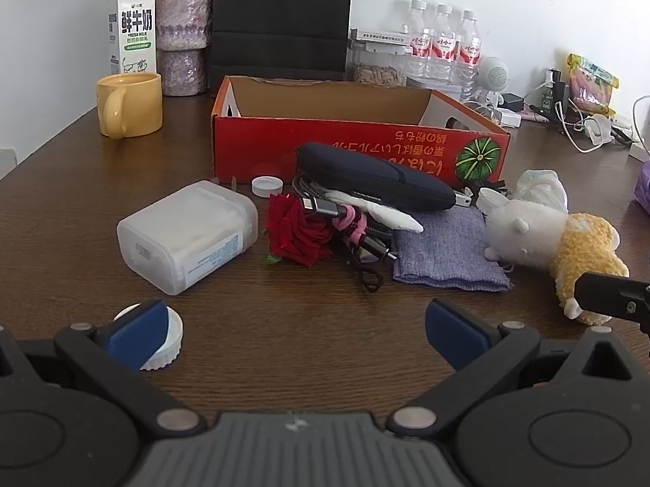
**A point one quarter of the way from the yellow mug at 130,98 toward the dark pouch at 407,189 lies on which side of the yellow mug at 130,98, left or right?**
right

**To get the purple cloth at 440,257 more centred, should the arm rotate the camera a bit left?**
no

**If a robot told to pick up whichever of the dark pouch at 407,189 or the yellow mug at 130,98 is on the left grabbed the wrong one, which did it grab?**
the dark pouch

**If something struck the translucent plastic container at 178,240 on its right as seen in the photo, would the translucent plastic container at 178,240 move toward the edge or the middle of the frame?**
the edge

